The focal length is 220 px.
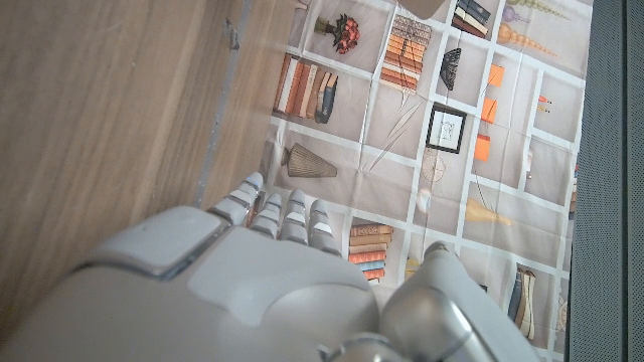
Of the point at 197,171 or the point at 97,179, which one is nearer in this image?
the point at 97,179

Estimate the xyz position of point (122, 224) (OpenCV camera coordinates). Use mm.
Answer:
(-125, 20, 137)

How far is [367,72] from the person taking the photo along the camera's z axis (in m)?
0.567

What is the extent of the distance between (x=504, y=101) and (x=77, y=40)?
0.804m

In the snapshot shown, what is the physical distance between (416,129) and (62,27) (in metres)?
0.597

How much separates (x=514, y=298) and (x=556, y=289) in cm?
13.0

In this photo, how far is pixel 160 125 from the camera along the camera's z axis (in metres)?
0.153

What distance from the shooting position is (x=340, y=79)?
557 millimetres

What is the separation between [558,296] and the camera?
0.602 metres

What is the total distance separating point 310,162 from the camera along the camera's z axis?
0.535 metres

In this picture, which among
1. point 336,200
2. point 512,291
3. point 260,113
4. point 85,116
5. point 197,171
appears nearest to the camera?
point 85,116

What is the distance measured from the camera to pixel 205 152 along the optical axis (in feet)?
0.749

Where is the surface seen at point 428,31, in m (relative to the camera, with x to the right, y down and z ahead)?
(0.271, -0.386, 0.594)

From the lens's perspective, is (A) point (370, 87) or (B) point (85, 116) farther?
(A) point (370, 87)

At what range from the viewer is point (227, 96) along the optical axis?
254 mm

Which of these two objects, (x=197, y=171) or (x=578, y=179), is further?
(x=578, y=179)

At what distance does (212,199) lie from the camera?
27.1 centimetres

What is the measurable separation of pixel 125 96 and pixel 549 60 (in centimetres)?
94.9

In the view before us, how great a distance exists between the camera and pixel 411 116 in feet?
1.887

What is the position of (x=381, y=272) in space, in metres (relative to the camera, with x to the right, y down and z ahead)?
(0.135, 0.187, 0.544)

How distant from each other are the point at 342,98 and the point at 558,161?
627mm

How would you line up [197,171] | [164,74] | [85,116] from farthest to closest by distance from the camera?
[197,171]
[164,74]
[85,116]

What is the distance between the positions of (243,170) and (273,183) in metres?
0.148
